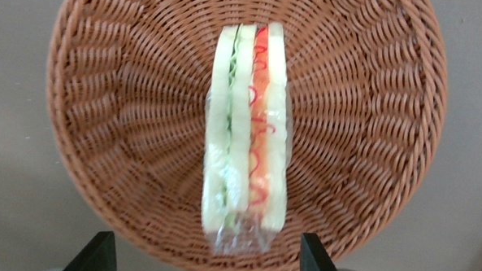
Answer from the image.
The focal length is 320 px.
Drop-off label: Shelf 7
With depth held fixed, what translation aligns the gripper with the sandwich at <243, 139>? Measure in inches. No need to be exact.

1 inch to the right and 2 inches up

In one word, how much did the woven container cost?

Unknown

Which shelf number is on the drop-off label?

The drop-off label says shelf 7.

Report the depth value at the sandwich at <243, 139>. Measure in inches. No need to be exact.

7 inches

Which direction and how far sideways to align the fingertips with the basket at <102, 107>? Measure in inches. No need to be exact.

4 inches to the left

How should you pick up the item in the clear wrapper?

Grip it gently across its narrow sides so the soft layers don't get squashed.

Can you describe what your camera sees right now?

I'm looking down at a round, brown woven basket on a plain gray surface. Inside it is a wrapped sandwich with white layers and green and red-orange fillings. Two dark gripper fingers show at the bottom edge of the view.

